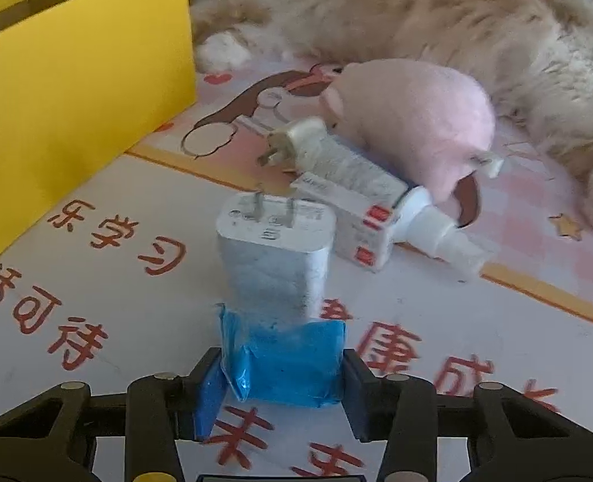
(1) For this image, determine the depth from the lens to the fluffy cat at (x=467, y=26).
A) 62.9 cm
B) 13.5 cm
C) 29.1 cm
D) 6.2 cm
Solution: C) 29.1 cm
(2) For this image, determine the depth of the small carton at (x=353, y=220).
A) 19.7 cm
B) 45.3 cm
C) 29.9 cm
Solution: A) 19.7 cm
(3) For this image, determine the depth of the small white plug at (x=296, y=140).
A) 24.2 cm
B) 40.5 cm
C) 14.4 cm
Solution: A) 24.2 cm
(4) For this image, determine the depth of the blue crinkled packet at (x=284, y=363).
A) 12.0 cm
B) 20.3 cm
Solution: A) 12.0 cm
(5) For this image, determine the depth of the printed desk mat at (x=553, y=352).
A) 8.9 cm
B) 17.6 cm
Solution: B) 17.6 cm
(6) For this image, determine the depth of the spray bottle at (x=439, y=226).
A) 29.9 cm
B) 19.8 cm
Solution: B) 19.8 cm
